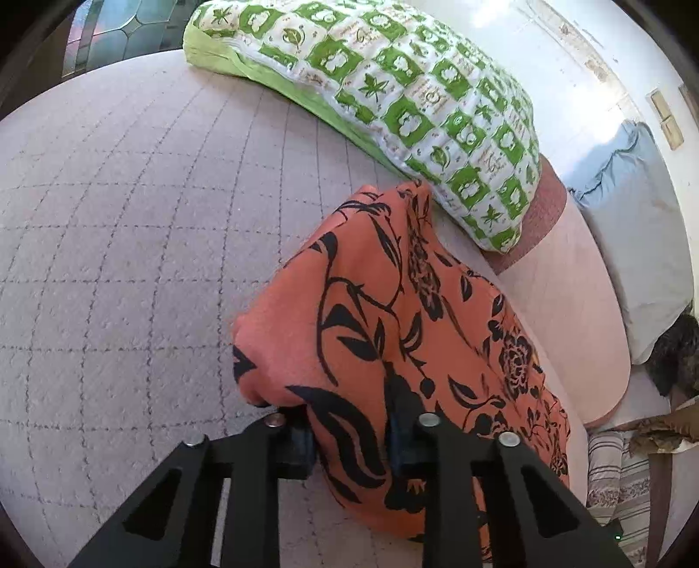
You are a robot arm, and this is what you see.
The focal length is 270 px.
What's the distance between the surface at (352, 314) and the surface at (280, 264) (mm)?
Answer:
74 mm.
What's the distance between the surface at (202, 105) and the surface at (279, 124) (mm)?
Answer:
82 mm.
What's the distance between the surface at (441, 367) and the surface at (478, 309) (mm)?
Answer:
104 mm.
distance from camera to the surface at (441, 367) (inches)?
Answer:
6.3 in.
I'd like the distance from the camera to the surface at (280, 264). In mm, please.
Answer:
155 mm.
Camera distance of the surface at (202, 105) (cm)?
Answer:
17.4 cm.
